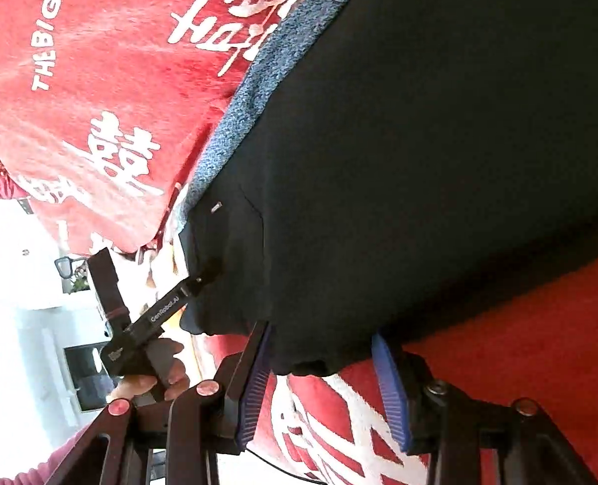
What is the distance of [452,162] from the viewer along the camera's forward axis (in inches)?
3.72

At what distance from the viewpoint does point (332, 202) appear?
0.467ft

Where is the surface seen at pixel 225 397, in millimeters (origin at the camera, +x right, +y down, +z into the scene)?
(-22, 45, 80)

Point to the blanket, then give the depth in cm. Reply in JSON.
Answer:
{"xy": [104, 61], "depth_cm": 28.1}

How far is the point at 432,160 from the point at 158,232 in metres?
0.87

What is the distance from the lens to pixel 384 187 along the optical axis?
12.0cm

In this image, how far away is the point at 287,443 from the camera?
0.27 m

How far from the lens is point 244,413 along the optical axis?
2.99 inches

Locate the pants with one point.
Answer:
(478, 136)

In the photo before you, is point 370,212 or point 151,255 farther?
point 151,255

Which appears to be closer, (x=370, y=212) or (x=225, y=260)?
(x=370, y=212)

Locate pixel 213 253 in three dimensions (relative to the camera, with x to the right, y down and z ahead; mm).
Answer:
(-86, 11, 299)

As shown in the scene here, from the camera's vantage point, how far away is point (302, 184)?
0.515 feet

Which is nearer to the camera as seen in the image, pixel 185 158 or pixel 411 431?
pixel 411 431

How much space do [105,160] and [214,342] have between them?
0.38 meters

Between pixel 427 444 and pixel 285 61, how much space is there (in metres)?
0.20

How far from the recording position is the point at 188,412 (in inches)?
2.73

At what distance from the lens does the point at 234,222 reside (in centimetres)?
26.0

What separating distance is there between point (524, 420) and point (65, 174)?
2.851 feet
